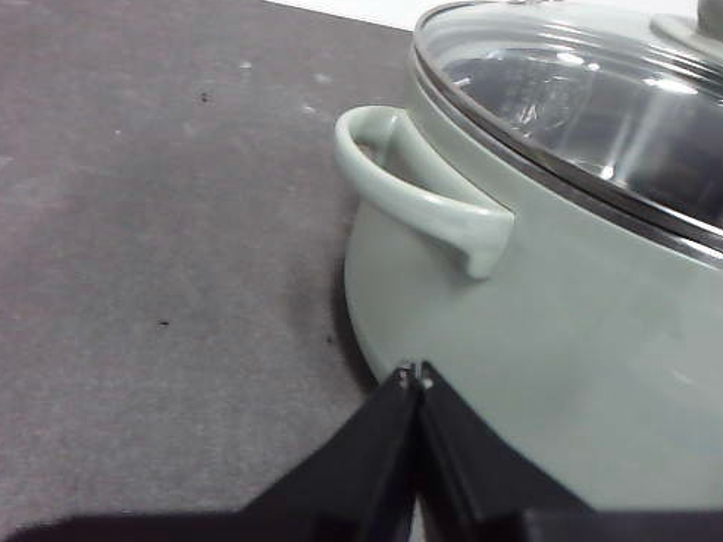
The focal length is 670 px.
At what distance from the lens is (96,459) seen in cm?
25.6

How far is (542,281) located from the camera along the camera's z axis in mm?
202

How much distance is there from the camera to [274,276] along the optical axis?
357 millimetres

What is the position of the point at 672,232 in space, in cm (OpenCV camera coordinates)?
(8.4, -1.0, 17.5)

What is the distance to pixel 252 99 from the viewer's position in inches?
20.58

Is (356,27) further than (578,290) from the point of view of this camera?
Yes

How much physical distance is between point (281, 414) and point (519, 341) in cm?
11.7

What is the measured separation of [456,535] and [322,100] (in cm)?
49.6

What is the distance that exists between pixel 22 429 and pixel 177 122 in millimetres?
263

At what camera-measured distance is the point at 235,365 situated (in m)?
0.30

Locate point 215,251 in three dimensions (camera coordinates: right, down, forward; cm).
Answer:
(-7.8, -1.0, 36.4)

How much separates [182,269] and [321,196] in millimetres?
114

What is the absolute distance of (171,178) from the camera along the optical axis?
412mm

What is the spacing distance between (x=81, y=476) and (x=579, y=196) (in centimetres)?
19.7

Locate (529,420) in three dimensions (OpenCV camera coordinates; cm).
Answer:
(5.7, 5.1, 22.6)

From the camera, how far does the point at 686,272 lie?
177mm

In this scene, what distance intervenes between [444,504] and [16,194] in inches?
13.61

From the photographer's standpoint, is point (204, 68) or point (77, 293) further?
point (204, 68)

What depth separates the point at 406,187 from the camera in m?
0.21

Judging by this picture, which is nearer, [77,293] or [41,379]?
[41,379]

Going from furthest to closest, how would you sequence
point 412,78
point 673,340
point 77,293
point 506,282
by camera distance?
point 77,293 > point 412,78 > point 506,282 > point 673,340

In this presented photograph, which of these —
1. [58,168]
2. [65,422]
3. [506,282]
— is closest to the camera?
[506,282]

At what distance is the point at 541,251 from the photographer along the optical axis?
199mm
